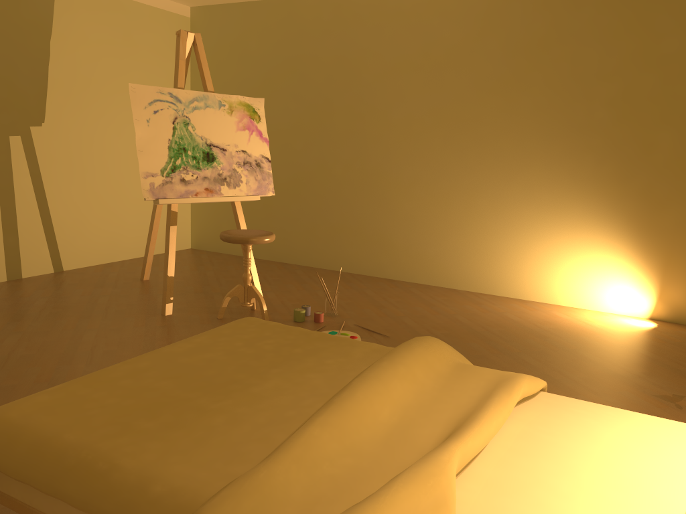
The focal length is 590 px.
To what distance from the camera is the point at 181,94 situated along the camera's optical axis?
3.89m

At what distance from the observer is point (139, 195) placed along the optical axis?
18.2 ft

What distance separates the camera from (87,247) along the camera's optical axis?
5112mm

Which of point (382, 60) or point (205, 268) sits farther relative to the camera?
point (205, 268)

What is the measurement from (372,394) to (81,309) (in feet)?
9.58

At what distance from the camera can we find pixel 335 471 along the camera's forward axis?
1258 millimetres

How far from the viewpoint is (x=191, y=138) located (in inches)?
154

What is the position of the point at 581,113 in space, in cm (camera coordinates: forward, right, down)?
(427, 172, -103)

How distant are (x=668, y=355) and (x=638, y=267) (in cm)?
93

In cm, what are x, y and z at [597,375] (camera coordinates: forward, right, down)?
(309, 133, 62)

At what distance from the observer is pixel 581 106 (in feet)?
14.0

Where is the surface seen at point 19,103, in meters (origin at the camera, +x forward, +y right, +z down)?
(4.42, -2.41, -1.15)

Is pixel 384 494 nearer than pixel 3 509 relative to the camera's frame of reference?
Yes

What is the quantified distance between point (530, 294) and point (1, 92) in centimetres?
421

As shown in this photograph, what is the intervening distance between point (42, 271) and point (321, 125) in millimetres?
2622

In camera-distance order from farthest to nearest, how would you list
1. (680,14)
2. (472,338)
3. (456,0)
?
(456,0)
(680,14)
(472,338)

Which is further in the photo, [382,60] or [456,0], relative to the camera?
[382,60]

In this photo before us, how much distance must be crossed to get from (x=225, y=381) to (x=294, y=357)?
0.29 metres

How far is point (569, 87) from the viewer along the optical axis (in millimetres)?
4285

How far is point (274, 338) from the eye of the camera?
6.93ft

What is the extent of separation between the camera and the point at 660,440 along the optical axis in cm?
156

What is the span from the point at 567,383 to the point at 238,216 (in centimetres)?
244

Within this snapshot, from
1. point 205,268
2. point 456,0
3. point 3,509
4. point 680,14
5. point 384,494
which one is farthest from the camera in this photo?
point 205,268
